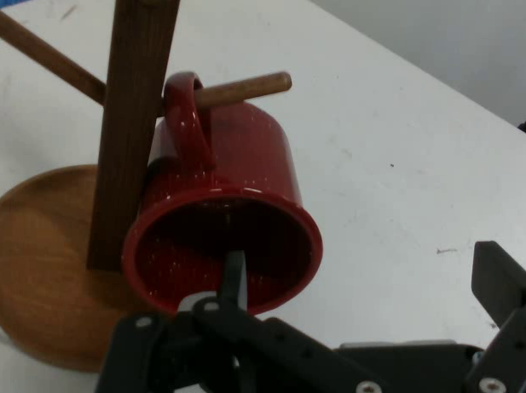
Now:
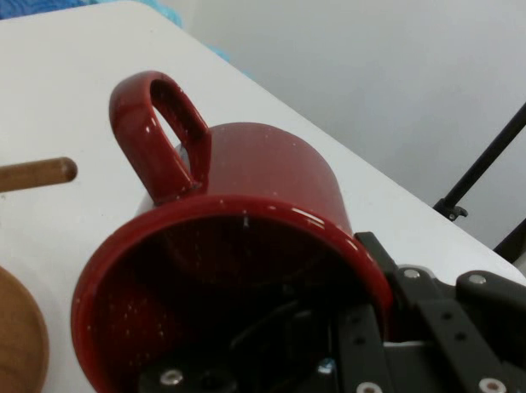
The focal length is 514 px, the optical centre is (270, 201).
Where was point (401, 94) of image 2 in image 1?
[472, 22]
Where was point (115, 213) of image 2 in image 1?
hidden
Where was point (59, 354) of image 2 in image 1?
hidden
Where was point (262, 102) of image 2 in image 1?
[348, 35]
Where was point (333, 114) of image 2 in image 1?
[402, 48]
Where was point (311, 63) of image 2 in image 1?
out of view
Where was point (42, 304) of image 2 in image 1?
hidden
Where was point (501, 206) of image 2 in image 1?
out of view
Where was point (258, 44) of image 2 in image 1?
out of view
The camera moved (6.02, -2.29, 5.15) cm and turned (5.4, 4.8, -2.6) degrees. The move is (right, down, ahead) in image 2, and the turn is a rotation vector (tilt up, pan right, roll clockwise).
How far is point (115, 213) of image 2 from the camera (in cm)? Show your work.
In image 1: hidden, so can't triangulate
Depth by eye ≈ 40.5 cm
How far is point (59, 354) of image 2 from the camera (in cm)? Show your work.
In image 1: hidden, so can't triangulate
Depth by eye ≈ 30.6 cm
